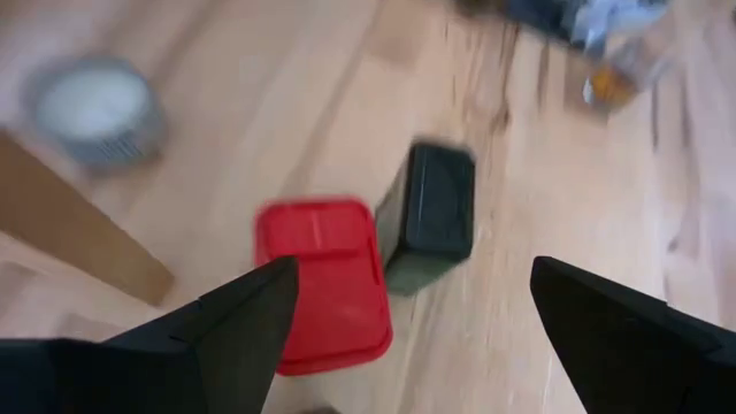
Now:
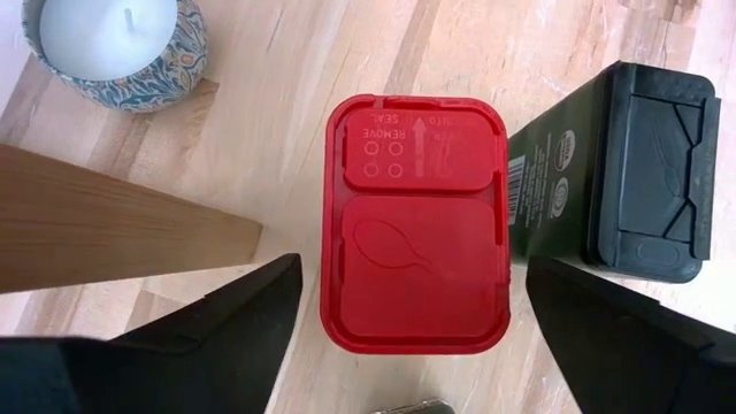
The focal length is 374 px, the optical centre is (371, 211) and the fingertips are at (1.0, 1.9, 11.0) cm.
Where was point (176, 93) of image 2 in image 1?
[135, 156]
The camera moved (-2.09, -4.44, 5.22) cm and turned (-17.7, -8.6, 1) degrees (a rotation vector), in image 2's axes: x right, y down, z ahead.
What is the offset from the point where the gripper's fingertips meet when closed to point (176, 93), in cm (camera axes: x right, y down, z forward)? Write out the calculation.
Match in image 1: (135, 156)
Lens distortion: small
With the camera's turn undone = (135, 156) rotated by (17.7, 8.6, -1) degrees = (188, 42)
Parallax in y = 42 − 93 = -51 px
Pixels from centre = 42 − 211 = -169 px
Depth = (focal length × move down − pixels from centre × move ahead) / parallax = (374 × (-4.44) − (-169) × 5.22) / (-51) = (-1660.56 − (-882.18)) / (-51) = -778.38 / (-51) = 15.3 cm
Right of the camera = (x − centre x) × depth / focal length = (176 − 371) × 15.3 / 374 = -8.0 cm
Down from the camera = (y − centre y) × depth / focal length = (93 − 211) × 15.3 / 374 = -4.8 cm
From the fingertips = (right, down, depth) − fingertips = (-8.0, -4.8, 15.3) − (1.0, 1.9, 11.0) = (-9.0, -6.7, 4.3) cm
Is that point where the fingertips would close? no
